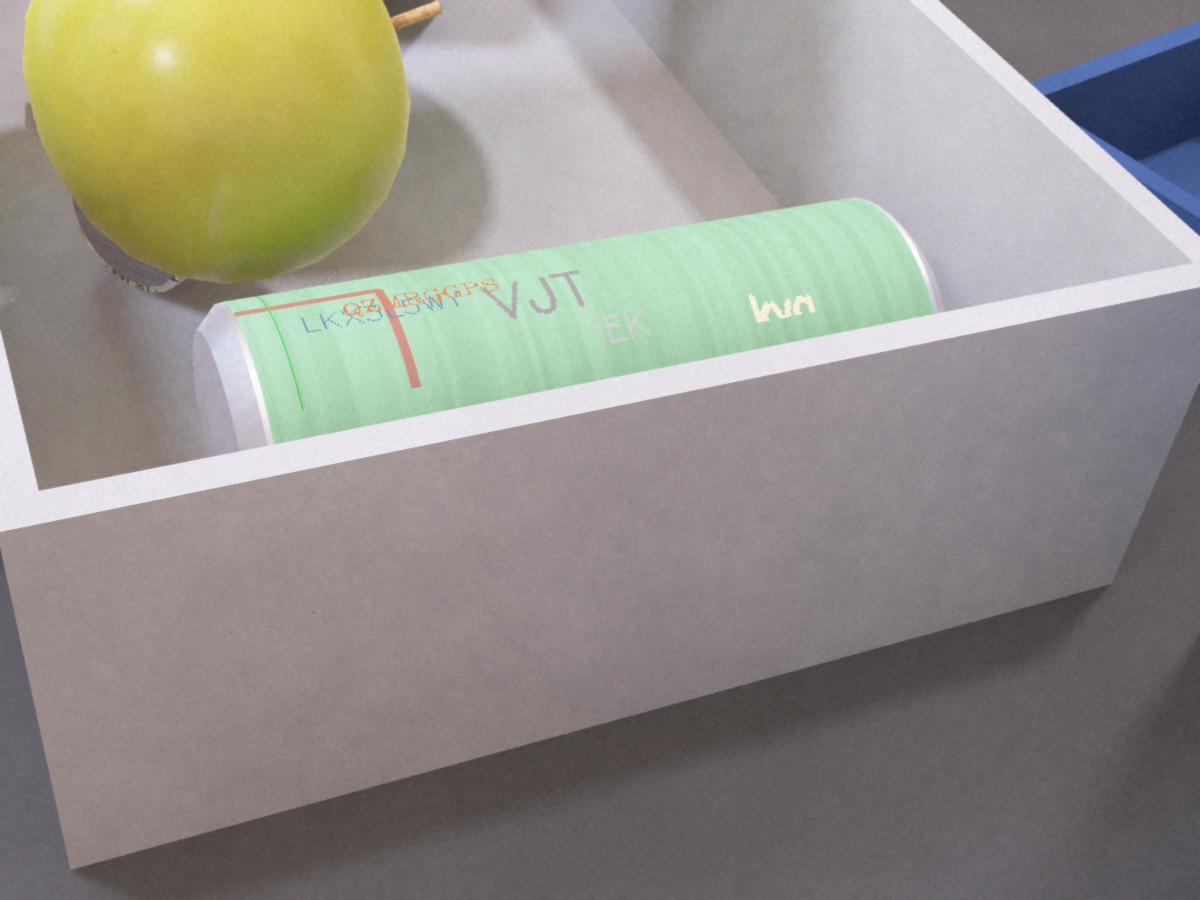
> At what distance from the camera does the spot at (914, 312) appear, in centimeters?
30.5 cm from the camera.
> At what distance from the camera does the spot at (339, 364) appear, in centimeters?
27.0 cm from the camera.
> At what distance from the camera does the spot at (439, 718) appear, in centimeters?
27.0 cm from the camera.
